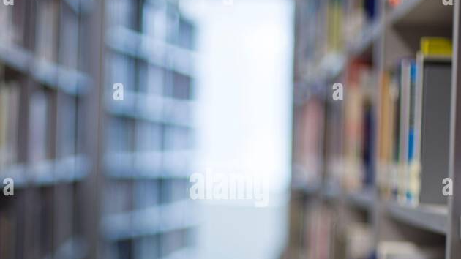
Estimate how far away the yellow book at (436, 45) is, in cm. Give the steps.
Opposite edges: (419, 46), (453, 47)
Actual span ≈ 6.4 cm
Span in pixels = √((453 − 419)² + (47 − 46)²) = 34 px
Focal length ≈ 850 px
Depth = focal length × actual span ÷ span in pixels = 850 × 6.4 ÷ 34 = 160.0 cm
